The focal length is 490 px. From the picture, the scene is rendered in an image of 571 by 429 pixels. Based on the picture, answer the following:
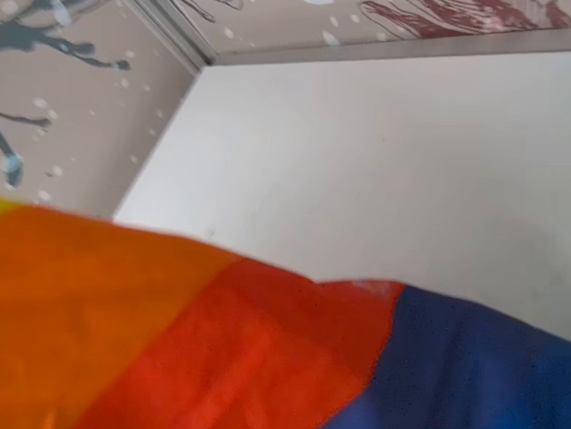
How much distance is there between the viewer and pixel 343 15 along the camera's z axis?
1.858ft

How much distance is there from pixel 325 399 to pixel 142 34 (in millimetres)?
687

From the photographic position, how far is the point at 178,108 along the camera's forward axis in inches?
31.98

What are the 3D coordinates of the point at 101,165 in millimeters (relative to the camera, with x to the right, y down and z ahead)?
(-284, -68, 749)

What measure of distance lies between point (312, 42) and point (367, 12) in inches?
4.09

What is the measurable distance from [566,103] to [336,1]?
10.84 inches

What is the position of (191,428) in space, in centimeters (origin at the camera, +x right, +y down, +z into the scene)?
(-3.4, 7.2, 16.9)

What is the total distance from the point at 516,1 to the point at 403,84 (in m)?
0.10

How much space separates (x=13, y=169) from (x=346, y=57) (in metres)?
0.47

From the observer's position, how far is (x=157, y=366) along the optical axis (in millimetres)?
165

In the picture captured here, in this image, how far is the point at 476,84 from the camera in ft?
1.39

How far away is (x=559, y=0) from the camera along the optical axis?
418 millimetres

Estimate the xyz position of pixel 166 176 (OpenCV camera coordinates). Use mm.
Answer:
(-163, -45, 664)

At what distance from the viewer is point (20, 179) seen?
678 millimetres

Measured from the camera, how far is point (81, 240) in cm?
16.4

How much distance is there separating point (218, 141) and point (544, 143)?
37.1 cm

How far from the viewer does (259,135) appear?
1.888ft

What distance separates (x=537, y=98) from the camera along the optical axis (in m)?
0.38
